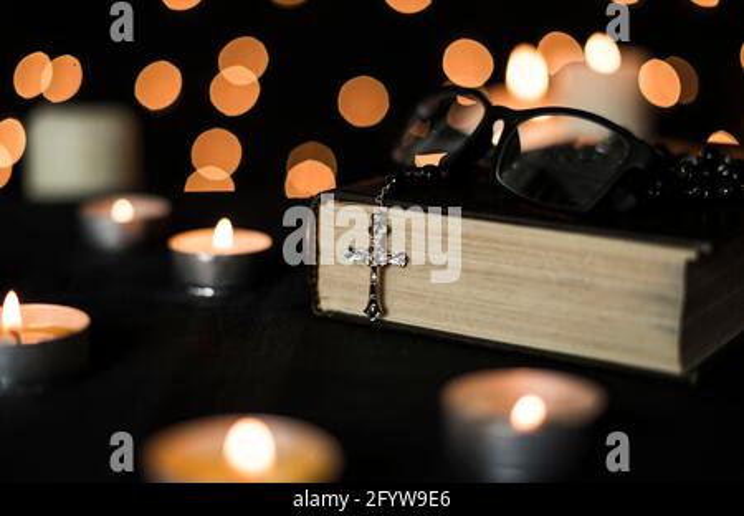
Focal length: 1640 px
[request] In this picture, how far from the camera is the black eyeglasses in m? Round it.
[reply] 0.73 m
[request] Verify: the spot at pixel 128,253 has smaller depth from the camera than the eyeglass frame.
[reply] no
[request] Say how much deeper the spot at pixel 187,217 sits than the spot at pixel 586,272. Give it in m. Round it.
[reply] 0.26 m
[request] In the actual world, the eyeglass frame @ 510,129 is how far from the rosary @ 655,186 in m? Round it.
[reply] 0.07 m
[request] Looking at this photo, what's the depth of the rosary @ 655,186 in m? Round it.
[reply] 0.68 m
